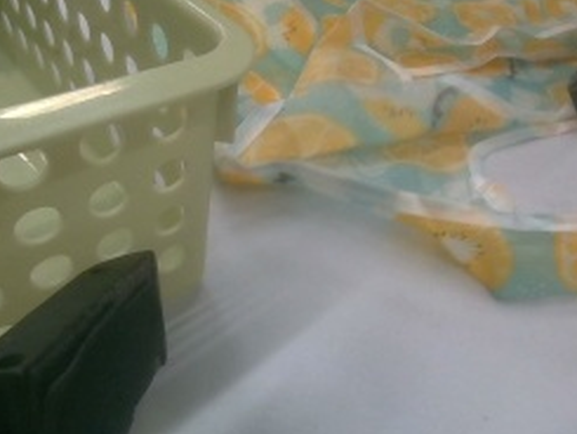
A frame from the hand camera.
- how far away is point 231,347 from the camera in this shot
(A) 218 millimetres
(B) 313 millimetres
(C) 151 millimetres
- (C)
- What is the depth value of the bag at 403,64?
(A) 278 millimetres
(B) 463 millimetres
- (A)
- What's the camera depth reading for point 246,67?
(A) 107 millimetres
(B) 34 millimetres
(C) 60 millimetres
(D) 19 millimetres
- (A)
- Estimate depth: point 361,298.
(A) 170 millimetres
(B) 94 millimetres
- (A)
- Order point 208,15 and point 27,192 by distance to the camera: which is closest?
(A) point 208,15
(B) point 27,192
- (B)
- From the bag at 403,64, how far is point 361,298?
(A) 714 millimetres
(B) 159 millimetres
(C) 433 millimetres
(D) 262 millimetres
- (B)
- Based on this photo, what's the distance between point 27,192 and point 231,347?
(A) 151 millimetres
(B) 37 millimetres
(C) 75 millimetres
(D) 304 millimetres
- (C)
